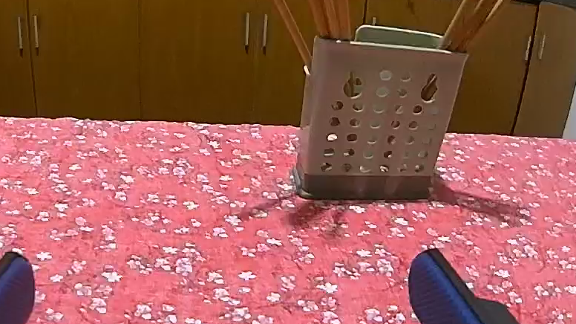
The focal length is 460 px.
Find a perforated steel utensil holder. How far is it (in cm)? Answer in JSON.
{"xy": [375, 117], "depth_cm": 37.0}
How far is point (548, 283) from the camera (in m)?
0.283
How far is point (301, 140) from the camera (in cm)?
41.6
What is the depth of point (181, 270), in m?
0.309
